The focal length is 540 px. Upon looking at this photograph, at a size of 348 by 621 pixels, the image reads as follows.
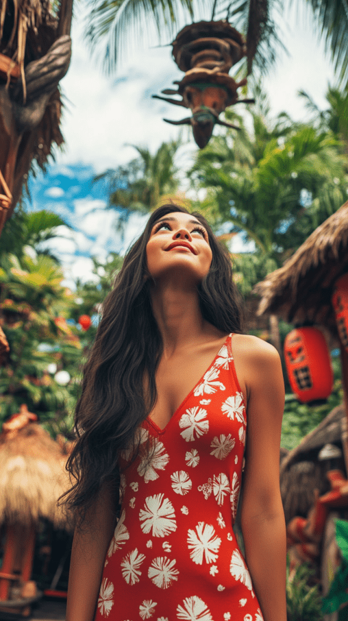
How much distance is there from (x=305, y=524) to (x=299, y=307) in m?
2.79

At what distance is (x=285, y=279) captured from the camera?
16.7 ft

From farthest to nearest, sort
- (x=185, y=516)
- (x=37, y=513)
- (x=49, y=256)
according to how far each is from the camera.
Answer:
(x=49, y=256) > (x=37, y=513) > (x=185, y=516)

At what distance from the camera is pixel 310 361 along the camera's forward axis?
5.11 metres

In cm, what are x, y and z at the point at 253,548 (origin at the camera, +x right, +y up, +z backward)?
(18, -55, -124)

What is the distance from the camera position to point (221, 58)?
10.1 feet

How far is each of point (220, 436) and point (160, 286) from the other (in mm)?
488

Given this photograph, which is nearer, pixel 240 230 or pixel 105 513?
pixel 105 513

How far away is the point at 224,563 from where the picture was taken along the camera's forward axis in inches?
44.5

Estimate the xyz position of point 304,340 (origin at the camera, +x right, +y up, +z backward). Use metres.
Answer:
(1.26, -0.29, -5.21)

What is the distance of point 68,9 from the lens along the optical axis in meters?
2.92

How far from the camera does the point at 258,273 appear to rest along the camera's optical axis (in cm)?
1219

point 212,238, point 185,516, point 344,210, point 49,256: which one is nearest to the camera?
point 185,516

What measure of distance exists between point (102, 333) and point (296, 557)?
6.61m

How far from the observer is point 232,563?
45.0 inches

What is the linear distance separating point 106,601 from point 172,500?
0.86 feet

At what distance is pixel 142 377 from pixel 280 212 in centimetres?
1075

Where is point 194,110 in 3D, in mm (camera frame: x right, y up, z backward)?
(112, 1106, -2966)

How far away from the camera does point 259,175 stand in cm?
1101

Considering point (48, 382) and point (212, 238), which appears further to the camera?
point (48, 382)

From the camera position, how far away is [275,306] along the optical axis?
210 inches

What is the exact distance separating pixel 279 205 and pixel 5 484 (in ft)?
25.2

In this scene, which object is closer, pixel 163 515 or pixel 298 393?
pixel 163 515
